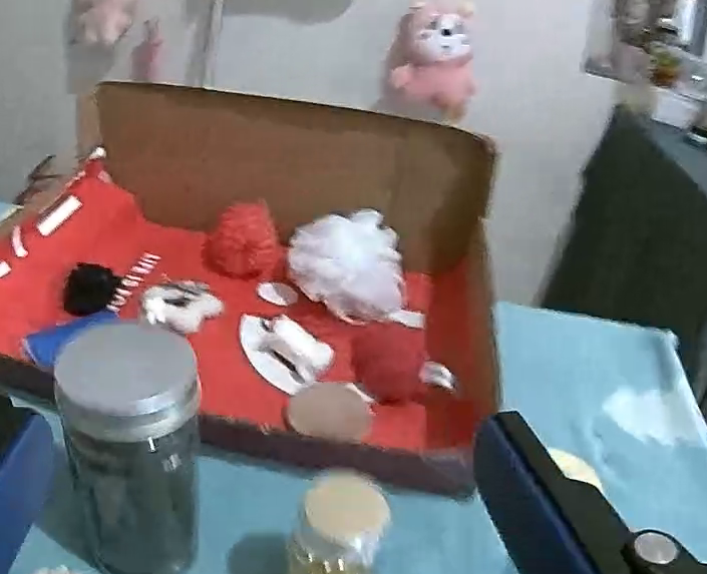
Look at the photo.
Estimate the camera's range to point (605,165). 1287 mm
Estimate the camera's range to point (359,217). 494 mm
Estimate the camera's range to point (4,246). 413 mm
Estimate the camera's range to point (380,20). 1263 mm
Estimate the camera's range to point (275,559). 300 mm
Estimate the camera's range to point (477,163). 504 mm
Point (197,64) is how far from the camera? 1356 mm
